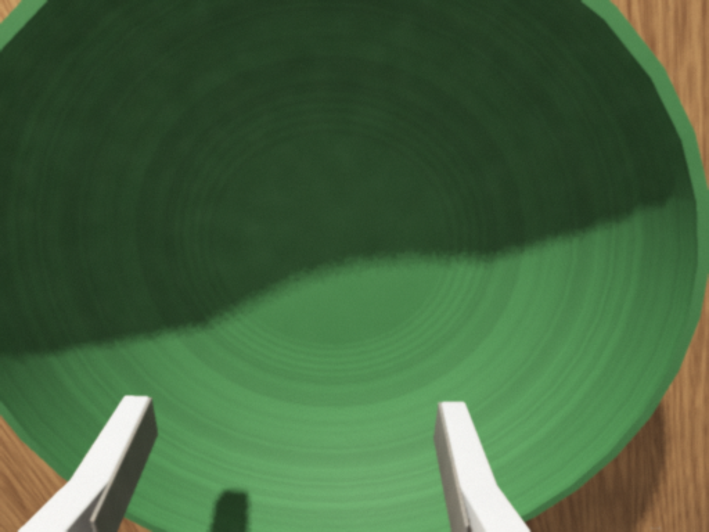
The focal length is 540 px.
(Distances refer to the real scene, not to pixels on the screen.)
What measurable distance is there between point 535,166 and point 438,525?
121mm

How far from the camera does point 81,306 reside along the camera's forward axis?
0.168m

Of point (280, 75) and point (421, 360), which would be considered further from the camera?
point (421, 360)

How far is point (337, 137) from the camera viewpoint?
0.538 ft

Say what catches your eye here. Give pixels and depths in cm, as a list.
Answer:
- bowl (341, 247): 18.1 cm

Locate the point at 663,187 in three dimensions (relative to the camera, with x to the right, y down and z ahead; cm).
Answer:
(7.5, -1.9, 13.2)

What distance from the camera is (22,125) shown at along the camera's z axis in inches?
5.10

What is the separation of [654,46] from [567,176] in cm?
4.6

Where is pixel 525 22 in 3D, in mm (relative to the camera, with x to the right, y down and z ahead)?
(39, -55, 123)

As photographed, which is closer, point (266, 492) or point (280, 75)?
point (280, 75)

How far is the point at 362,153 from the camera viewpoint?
0.166 meters

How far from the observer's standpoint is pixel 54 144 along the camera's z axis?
140 mm

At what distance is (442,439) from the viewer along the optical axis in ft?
0.430

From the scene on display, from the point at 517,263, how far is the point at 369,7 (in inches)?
3.59

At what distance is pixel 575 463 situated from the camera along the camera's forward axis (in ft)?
0.544

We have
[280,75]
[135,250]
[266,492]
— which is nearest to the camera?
[280,75]

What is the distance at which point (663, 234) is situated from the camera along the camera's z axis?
0.138 metres

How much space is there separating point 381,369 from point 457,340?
30mm
